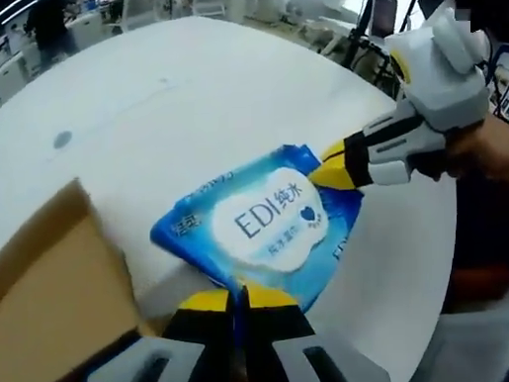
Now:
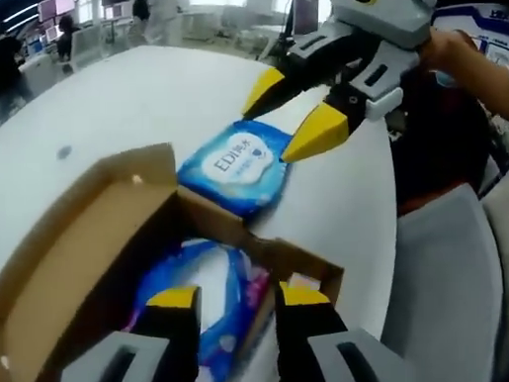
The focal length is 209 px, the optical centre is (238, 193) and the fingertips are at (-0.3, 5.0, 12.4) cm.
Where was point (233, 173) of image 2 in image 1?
[264, 247]
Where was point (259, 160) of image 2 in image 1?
[309, 230]
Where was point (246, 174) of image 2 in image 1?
[284, 254]
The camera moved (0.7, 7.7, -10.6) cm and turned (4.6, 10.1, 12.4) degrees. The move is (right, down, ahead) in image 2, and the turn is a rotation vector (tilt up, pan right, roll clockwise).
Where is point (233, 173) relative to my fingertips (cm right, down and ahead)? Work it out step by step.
Same point in image 1: (264, 247)
Lens distortion: small
With the camera's turn undone = (264, 247) rotated by (-4.6, -10.1, -12.4) degrees = (240, 261)
Shift in y = 261 - 173 = 88 px
Pixels from centre = 261 - 193 = 68 px
Depth = (focal length × move down - pixels from centre × move ahead) / shift = (209 × 7.7 - 68 × (-10.6)) / 88 = (1609.3 - (-720.8)) / 88 = 2330.1 / 88 = 26.5 cm
Right of the camera = (x - centre x) × depth / focal length = (233 - 238) × 26.5 / 209 = -0.6 cm
Down from the camera = (y - centre y) × depth / focal length = (173 - 193) × 26.5 / 209 = -2.5 cm
From the fingertips = (right, down, depth) - fingertips = (-0.6, -2.5, 26.5) - (-0.3, 5.0, 12.4) = (-0.3, -7.5, 14.1) cm
If I closed now, would that point be between the fingertips? no
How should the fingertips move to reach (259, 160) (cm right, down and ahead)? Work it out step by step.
Same point in image 1: (309, 230)
Lens distortion: small
With the camera's turn undone = (309, 230) rotated by (-4.6, -10.1, -12.4) degrees = (279, 234)
Shift in y = 234 - 160 = 74 px
Pixels from centre = 234 - 193 = 41 px
Depth = (focal length × move down - pixels from centre × move ahead) / shift = (209 × 7.7 - 41 × (-10.6)) / 74 = (1609.3 - (-434.6)) / 74 = 2043.9 / 74 = 27.6 cm
Right of the camera = (x - centre x) × depth / focal length = (259 - 238) × 27.6 / 209 = 2.8 cm
Down from the camera = (y - centre y) × depth / focal length = (160 - 193) × 27.6 / 209 = -4.4 cm
From the fingertips = (right, down, depth) - fingertips = (2.8, -4.4, 27.6) - (-0.3, 5.0, 12.4) = (3.1, -9.4, 15.2) cm
If I closed now, would that point be between the fingertips? no
